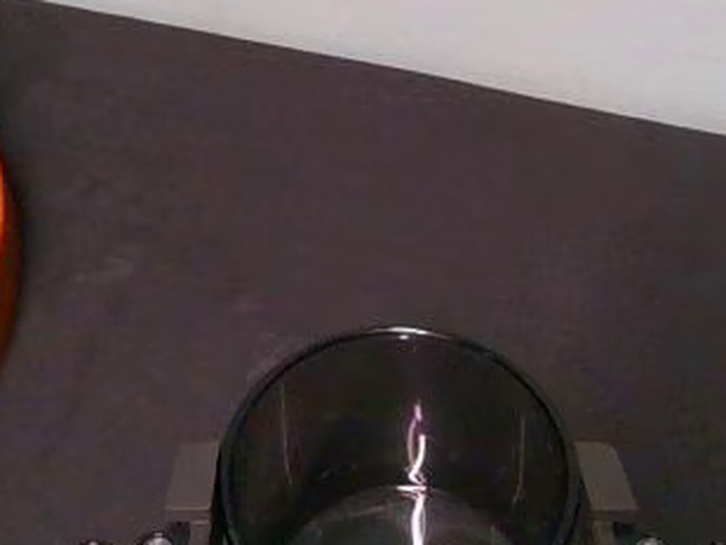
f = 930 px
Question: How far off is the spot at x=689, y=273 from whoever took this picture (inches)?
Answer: 11.0 inches.

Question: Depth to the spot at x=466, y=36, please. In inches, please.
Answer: 14.1 inches.

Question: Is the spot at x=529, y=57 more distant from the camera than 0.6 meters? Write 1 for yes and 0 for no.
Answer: 0

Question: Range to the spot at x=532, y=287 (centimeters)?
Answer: 27.9 centimeters.

